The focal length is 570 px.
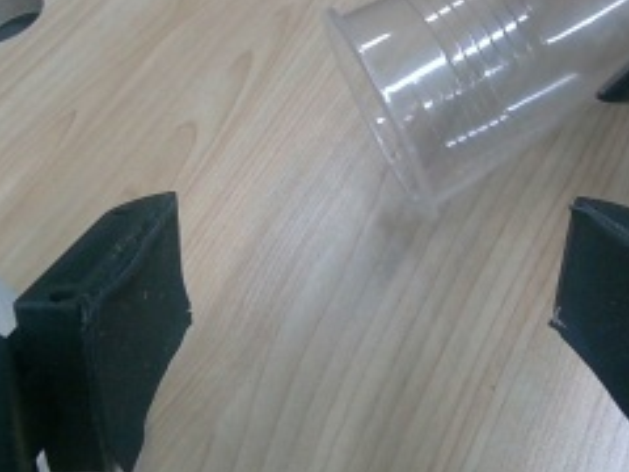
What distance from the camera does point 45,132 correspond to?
0.913 feet

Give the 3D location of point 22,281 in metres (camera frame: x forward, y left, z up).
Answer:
(0.234, 0.120, -0.019)

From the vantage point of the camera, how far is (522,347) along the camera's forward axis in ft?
0.618

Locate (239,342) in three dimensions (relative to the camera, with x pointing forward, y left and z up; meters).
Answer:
(0.206, 0.027, -0.038)

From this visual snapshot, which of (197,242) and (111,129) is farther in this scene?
(111,129)

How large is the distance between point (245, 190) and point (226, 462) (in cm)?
10.8

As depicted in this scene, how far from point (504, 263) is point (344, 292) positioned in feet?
0.192

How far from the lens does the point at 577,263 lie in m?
0.098

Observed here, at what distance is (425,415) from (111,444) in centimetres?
12.9

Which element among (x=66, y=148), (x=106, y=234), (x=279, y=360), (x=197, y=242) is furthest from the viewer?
(x=66, y=148)

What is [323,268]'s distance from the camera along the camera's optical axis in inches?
8.48

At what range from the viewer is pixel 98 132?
27.2 cm

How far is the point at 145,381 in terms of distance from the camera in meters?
0.086

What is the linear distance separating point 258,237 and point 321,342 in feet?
0.169

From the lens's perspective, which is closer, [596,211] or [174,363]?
[596,211]

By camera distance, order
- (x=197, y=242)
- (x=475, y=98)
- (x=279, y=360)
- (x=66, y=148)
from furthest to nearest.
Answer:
(x=66, y=148)
(x=197, y=242)
(x=279, y=360)
(x=475, y=98)

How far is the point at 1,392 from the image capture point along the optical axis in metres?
0.061

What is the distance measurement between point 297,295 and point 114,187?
4.03 inches

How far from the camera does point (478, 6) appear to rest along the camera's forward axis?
0.509 feet

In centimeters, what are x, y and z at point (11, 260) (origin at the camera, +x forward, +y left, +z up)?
(24.1, 12.8, -1.0)

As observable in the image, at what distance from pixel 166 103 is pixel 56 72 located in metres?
0.075

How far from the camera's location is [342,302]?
0.207m

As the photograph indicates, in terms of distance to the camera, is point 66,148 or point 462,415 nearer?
point 462,415
